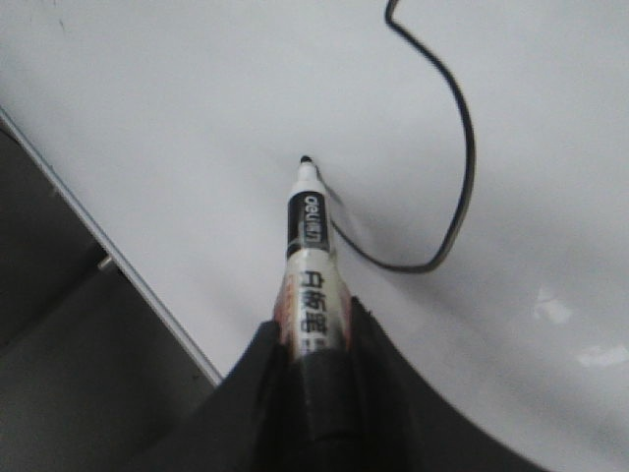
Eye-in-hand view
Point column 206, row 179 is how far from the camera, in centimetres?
25.1 centimetres.

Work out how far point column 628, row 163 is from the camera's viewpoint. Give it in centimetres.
11.4 centimetres.

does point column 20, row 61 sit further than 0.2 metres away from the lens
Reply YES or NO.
YES.

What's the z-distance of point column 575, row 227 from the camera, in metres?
0.128 metres.

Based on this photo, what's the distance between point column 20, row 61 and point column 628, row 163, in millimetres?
404 millimetres.

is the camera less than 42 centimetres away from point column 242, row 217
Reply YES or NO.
YES.

